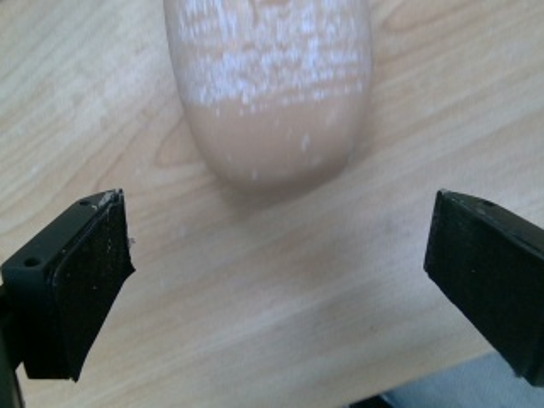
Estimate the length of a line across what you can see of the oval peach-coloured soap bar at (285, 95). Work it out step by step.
Actual size: about 5.4 cm
Endpoints: (181, 95), (368, 95)
Apparent size = 368 - 181 = 187 px
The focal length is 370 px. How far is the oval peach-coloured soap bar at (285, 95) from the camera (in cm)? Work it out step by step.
Depth = focal length * actual size / apparent size = 370 * 5.4 / 187 = 10.7 cm
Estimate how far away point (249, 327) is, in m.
0.152
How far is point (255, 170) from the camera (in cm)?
11.1
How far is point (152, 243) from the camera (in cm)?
14.7
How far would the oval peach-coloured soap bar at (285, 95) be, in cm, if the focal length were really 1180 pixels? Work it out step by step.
Depth = focal length * actual size / apparent size = 1180 * 5.4 / 187 = 34.1 cm
